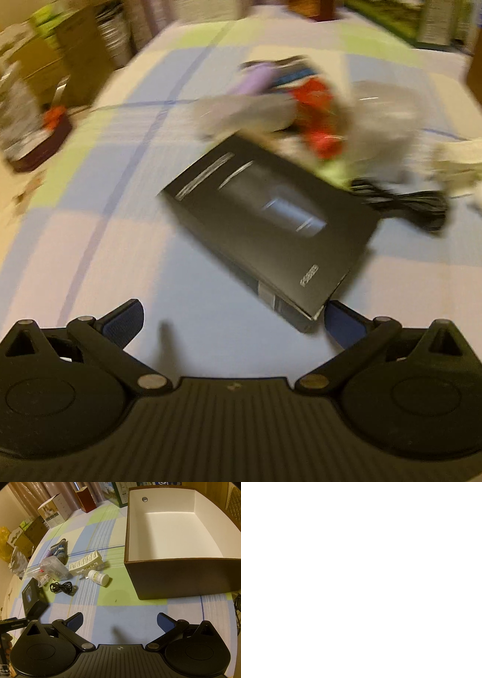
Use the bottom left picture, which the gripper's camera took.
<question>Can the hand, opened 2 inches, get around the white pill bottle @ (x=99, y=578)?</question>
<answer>Yes</answer>
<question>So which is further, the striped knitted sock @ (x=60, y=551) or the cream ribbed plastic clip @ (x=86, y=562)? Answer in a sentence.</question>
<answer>It would be the striped knitted sock.</answer>
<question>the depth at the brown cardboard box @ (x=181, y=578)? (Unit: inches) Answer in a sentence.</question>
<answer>I'd say 5.3 inches.</answer>
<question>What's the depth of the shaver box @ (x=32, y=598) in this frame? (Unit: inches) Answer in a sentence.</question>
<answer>The camera is 9.9 inches from the shaver box @ (x=32, y=598).</answer>
